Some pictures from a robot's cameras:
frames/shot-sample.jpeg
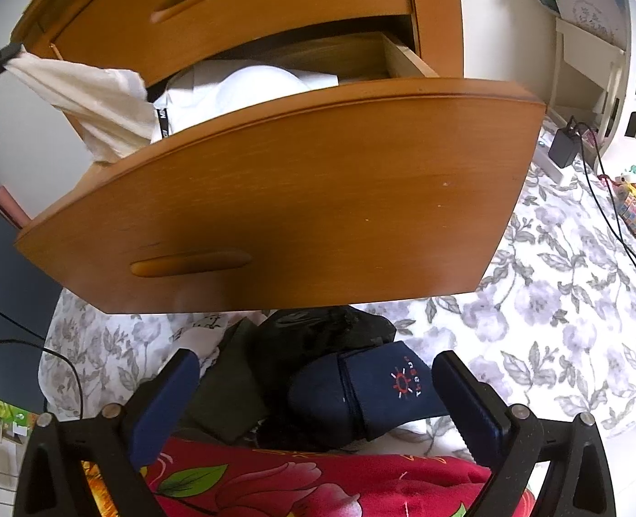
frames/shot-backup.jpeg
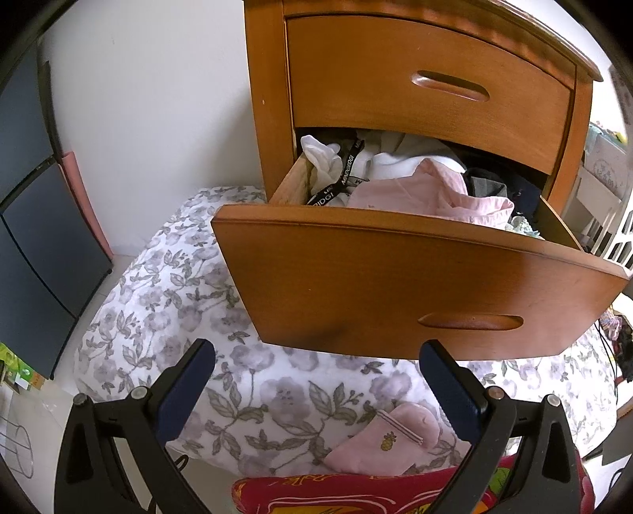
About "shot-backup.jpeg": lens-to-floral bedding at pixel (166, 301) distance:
43 centimeters.
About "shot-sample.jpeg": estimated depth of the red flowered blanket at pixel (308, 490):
9 centimeters.
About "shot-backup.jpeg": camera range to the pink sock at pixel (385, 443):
24 centimeters.
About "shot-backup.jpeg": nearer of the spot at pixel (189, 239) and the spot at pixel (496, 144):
The spot at pixel (496, 144).
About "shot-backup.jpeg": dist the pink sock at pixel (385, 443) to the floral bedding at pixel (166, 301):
46 centimeters.
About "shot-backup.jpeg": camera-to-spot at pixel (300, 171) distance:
25 centimeters.
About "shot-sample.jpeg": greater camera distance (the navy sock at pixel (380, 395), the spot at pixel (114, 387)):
The spot at pixel (114, 387).
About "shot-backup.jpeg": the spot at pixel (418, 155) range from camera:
30 centimeters.
